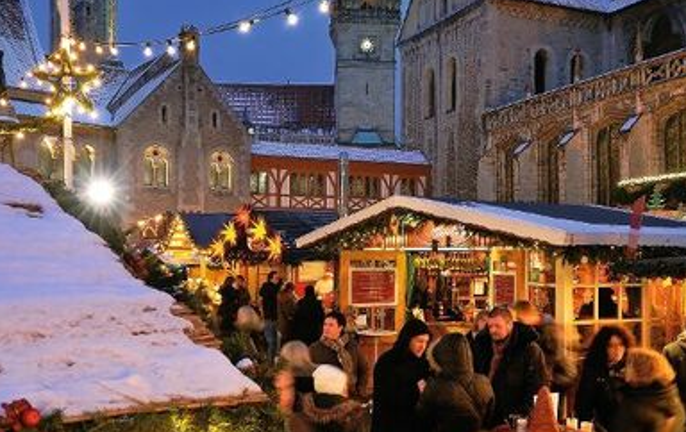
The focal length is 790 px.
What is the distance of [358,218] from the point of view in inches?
539

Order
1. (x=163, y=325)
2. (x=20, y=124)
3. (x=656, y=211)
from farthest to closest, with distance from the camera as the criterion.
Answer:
1. (x=656, y=211)
2. (x=20, y=124)
3. (x=163, y=325)

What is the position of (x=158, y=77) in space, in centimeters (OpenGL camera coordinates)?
(-781, 587, -3362)

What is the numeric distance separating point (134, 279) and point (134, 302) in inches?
14.3

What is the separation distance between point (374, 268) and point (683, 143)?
14724 mm

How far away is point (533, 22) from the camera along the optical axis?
32.1m

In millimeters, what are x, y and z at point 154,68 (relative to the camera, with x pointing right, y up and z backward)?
(-8489, 6657, -35836)

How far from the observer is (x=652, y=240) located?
11.0 m

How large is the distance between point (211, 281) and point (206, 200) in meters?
10.7

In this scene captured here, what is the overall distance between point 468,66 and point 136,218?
15.0 metres

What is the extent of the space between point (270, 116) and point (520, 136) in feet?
119

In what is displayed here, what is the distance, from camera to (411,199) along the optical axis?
12.5 metres

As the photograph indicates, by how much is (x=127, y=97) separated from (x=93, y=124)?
485 cm

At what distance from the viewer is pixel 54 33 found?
159 ft

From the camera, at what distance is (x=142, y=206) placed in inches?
1270

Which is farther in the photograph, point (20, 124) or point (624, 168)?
point (624, 168)

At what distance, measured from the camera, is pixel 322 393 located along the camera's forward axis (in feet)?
14.9

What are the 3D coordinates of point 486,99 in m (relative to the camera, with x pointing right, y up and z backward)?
(5.88, 4.79, -32.20)

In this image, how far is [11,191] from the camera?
4.82 metres

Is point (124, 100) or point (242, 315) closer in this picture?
point (242, 315)

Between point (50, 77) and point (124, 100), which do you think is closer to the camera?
point (50, 77)

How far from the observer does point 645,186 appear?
2250 cm

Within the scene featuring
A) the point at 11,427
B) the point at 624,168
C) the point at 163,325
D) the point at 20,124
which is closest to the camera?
the point at 11,427
